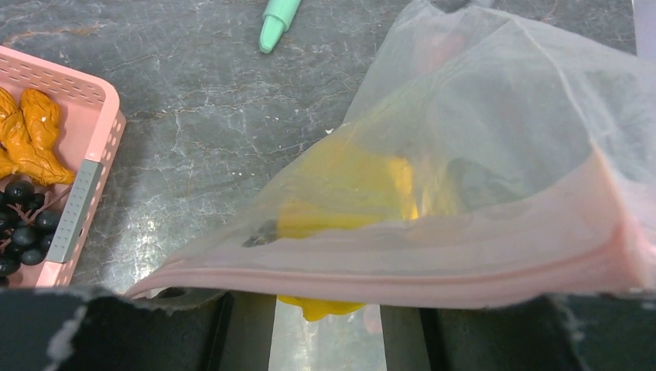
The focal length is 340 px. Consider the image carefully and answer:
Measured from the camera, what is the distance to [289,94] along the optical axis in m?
0.397

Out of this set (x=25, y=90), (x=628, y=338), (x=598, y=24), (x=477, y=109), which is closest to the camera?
(x=628, y=338)

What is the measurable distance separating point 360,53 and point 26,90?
13.83 inches

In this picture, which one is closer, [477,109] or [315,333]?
[477,109]

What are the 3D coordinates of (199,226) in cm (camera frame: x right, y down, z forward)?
(-14.1, 4.3, 35.4)

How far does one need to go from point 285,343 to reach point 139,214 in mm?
208

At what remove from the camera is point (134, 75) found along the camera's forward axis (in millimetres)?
346

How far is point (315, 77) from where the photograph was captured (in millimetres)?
409

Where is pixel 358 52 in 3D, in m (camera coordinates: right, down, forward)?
(0.032, -0.174, 0.431)

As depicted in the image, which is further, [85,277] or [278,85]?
[278,85]

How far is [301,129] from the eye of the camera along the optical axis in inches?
15.67

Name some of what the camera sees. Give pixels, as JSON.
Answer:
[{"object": "zipper", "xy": [387, 274]}, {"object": "yellow food", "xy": [348, 193]}, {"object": "bag", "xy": [495, 116]}]

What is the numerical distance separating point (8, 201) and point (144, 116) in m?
0.133

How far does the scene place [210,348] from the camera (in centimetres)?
6.2

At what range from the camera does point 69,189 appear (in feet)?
1.004

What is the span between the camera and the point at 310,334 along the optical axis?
15.00 inches

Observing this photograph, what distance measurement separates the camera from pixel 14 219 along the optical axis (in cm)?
28.0

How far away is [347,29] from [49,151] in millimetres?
349
